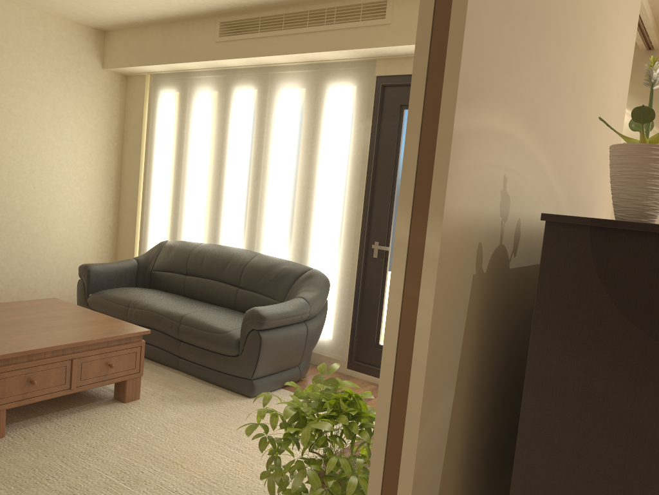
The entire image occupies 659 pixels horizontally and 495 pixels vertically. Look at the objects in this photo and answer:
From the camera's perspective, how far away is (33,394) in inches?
127

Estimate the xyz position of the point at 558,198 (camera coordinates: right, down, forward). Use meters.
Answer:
(0.78, -0.17, 1.95)

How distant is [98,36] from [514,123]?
5.84 meters

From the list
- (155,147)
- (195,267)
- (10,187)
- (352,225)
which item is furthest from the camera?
(155,147)

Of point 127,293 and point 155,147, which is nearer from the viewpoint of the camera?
point 127,293

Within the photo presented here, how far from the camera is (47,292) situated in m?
6.05

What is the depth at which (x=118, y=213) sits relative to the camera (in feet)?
21.7

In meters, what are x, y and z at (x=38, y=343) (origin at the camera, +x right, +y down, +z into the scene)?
(-1.67, 0.55, 3.27)

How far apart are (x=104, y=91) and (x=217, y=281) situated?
2.78 metres

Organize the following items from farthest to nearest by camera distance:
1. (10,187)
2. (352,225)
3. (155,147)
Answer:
(155,147) → (10,187) → (352,225)

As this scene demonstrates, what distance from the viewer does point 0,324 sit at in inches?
141

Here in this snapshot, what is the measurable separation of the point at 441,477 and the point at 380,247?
3.24m

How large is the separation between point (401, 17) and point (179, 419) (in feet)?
10.3

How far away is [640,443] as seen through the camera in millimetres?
1212

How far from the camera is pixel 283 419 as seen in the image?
1.67m

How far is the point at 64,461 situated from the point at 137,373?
2.94 ft

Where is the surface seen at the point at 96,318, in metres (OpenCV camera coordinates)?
(-1.62, 0.49, 3.97)

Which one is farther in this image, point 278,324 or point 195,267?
point 195,267

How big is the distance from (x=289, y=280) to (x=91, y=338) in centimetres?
167

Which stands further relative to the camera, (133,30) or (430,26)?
(133,30)

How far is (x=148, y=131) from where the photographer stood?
20.4 feet

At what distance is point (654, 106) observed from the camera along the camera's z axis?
11.4 feet

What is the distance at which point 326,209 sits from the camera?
4.88 m
